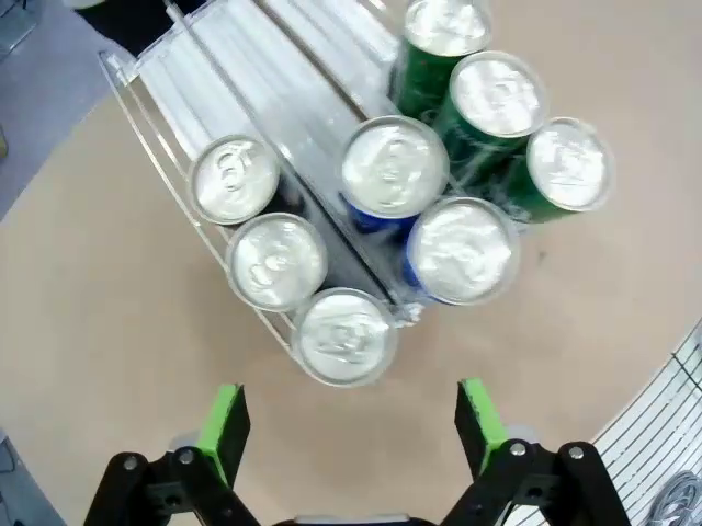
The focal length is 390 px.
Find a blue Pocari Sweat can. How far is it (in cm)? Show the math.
Pixel: (462, 252)
Edge pixels: (446, 302), (480, 199)
Apparent size = √((480 - 446)² + (302 - 199)²) = 108 px
True size ≈ 5.2 cm
Depth = focal length · true size / apparent size = 390 · 5.2 / 108 = 18.8 cm
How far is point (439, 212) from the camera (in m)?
0.181
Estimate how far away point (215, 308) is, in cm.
32.9
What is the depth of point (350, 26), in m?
0.325
